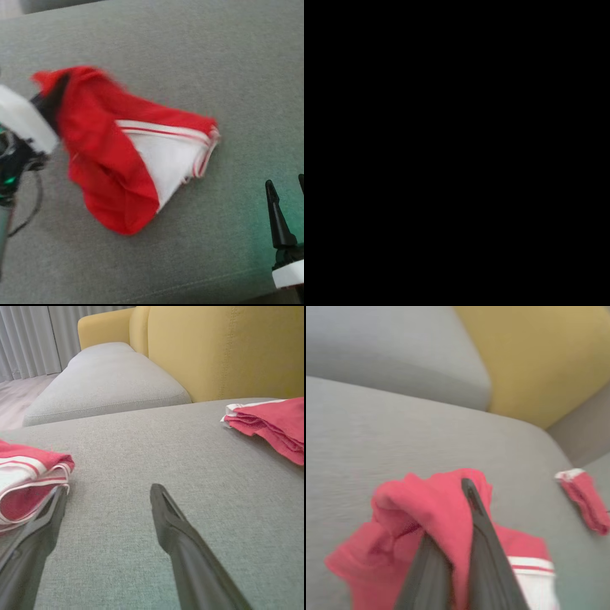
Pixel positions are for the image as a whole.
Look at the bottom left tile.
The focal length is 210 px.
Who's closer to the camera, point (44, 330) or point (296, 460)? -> point (296, 460)
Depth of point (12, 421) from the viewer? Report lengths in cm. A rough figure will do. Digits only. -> 156
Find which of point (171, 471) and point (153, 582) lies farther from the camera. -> point (171, 471)
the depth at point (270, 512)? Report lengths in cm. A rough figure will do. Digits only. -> 21
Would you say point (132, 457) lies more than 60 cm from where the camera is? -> no
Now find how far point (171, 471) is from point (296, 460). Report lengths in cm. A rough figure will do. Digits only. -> 12
